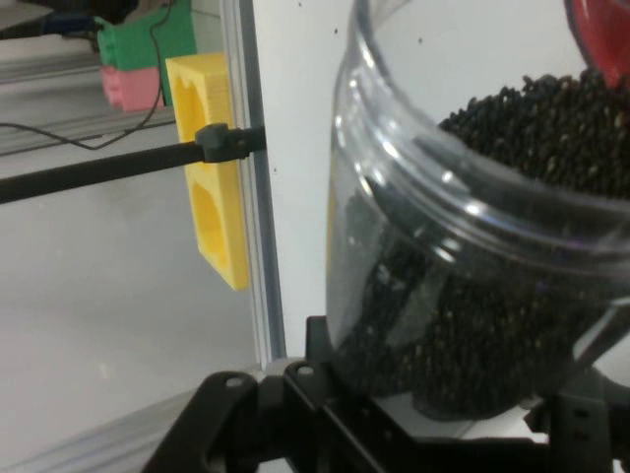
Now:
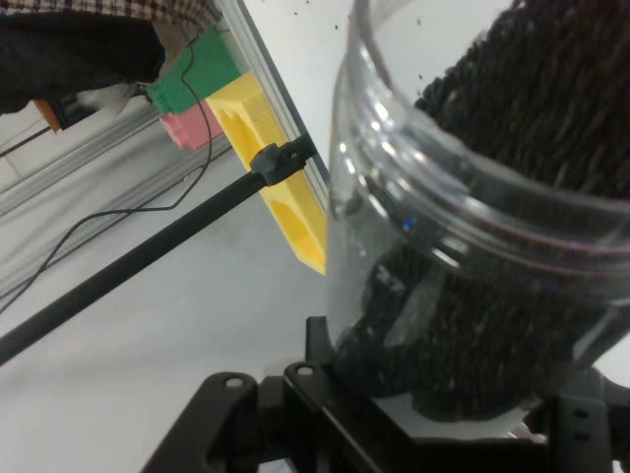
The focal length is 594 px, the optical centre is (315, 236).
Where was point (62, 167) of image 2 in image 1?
out of view
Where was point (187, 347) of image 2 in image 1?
[46, 301]
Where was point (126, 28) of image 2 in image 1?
out of view
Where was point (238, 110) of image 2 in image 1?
[197, 82]
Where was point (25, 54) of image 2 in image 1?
out of view
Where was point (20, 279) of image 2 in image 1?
out of view
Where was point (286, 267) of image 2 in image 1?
[179, 257]
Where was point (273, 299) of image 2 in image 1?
[154, 283]
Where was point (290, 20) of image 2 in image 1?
[292, 9]
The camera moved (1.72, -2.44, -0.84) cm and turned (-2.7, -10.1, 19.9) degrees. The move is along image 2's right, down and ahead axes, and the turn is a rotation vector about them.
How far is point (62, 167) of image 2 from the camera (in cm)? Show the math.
In image 1: out of view, so can't triangulate
Estimated depth ≈ 240.1 cm
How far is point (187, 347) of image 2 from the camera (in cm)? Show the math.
In image 1: (46, 301)
Lens distortion: small
Corrected for the turn = (46, 301) rotated by (2.7, 10.1, -19.9) degrees = (194, 335)
Disparity in y = 335 - 347 = -12 px
Pixels from centre = 335 - 236 = 99 px
Depth = (focal length · move down - pixels from centre · move ahead) / disparity = (594 · (-2.44) - 99 · (-0.84)) / (-12) = (-1449.36 - (-83.16)) / (-12) = -1366.2 / (-12) = 113.9 cm
